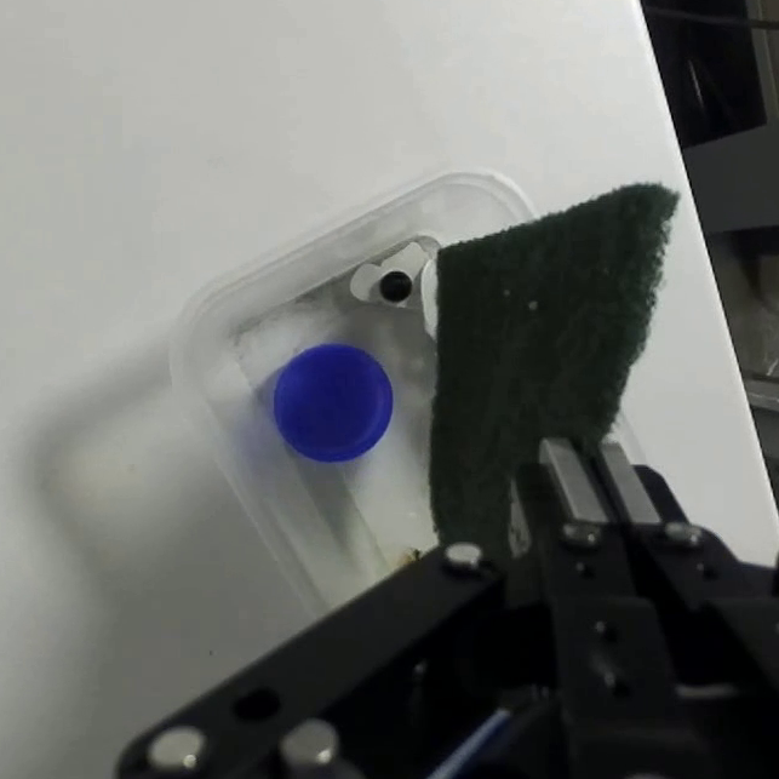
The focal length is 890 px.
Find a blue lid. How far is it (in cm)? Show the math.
Pixel: (332, 404)
Endpoints: (273, 403), (391, 403)
Size in the image = 391 − 273 = 118 px
Physical size ≈ 3.8 cm
Depth = focal length × physical size / size in the image = 890 × 3.8 / 118 = 28.7 cm
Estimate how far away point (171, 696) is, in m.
0.299
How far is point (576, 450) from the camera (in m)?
0.163
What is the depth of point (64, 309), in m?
0.276
